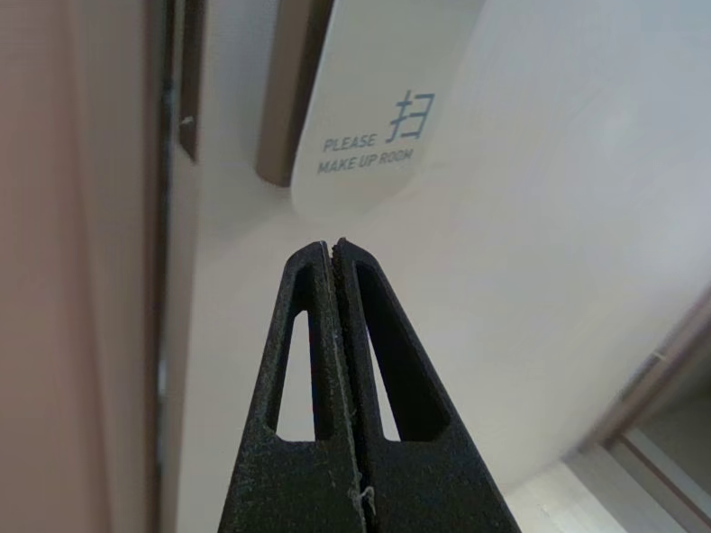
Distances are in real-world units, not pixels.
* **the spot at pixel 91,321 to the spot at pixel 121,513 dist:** 23.7 centimeters
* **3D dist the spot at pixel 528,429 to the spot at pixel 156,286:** 75.8 centimeters
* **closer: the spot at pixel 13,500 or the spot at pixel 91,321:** the spot at pixel 91,321
